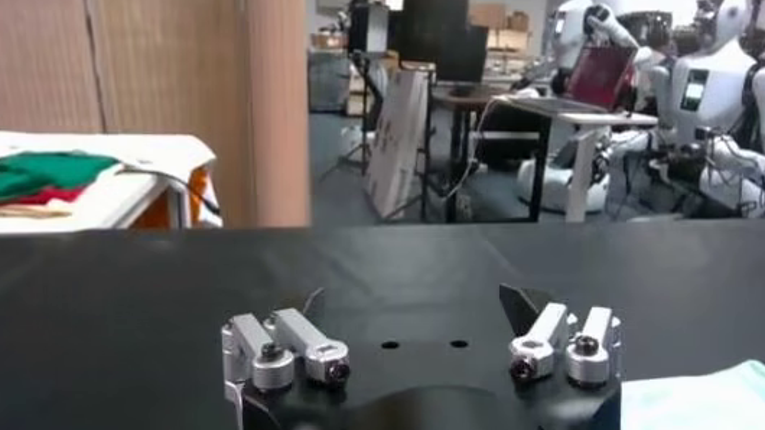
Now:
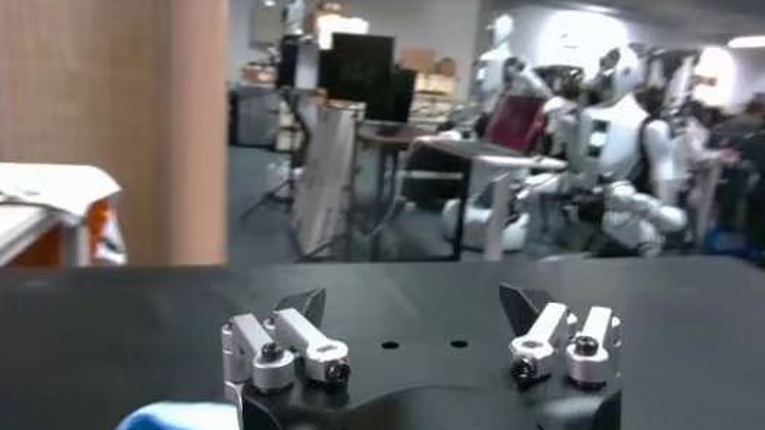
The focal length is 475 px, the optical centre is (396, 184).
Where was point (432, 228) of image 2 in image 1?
[507, 190]
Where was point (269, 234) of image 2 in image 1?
[345, 197]
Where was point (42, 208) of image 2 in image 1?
[154, 175]
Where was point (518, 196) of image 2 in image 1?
[603, 155]
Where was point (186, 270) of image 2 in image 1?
[291, 231]
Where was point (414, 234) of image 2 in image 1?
[489, 196]
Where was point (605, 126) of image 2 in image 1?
[706, 75]
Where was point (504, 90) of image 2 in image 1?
[585, 42]
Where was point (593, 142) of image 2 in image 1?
[690, 94]
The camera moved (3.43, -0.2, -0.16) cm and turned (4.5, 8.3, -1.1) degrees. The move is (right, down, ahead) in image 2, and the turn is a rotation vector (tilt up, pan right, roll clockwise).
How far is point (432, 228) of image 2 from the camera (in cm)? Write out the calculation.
In image 1: (507, 190)
Lens distortion: small
With the camera's turn undone = (507, 190) rotated by (-4.5, -8.3, 1.1) degrees = (436, 228)
Parallax in x = 436 - 432 = 4 px, too small to triangulate
Depth ≈ 355.5 cm
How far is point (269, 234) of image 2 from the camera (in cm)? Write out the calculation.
In image 1: (345, 197)
Lens distortion: small
With the camera's turn undone = (345, 197) rotated by (-4.5, -8.3, 1.1) degrees = (273, 234)
Parallax in x = 273 - 269 = 4 px, too small to triangulate
Depth ≈ 310.8 cm
